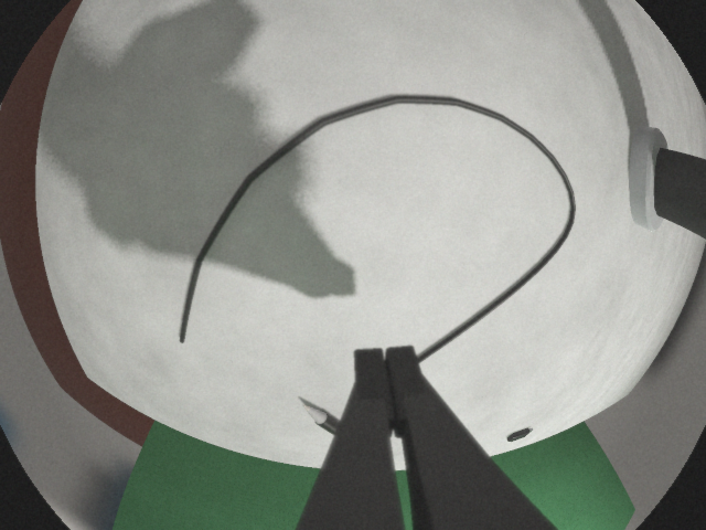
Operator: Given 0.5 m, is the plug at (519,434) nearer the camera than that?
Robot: Yes.
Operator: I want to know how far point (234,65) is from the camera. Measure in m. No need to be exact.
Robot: 0.06 m.
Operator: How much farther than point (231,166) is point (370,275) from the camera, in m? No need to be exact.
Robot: 0.02 m.
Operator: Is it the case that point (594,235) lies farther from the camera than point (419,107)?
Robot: Yes.
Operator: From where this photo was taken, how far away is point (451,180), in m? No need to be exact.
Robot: 0.09 m.
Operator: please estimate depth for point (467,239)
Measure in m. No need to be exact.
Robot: 0.10 m.
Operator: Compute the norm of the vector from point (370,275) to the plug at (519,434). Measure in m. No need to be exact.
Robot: 0.31 m.
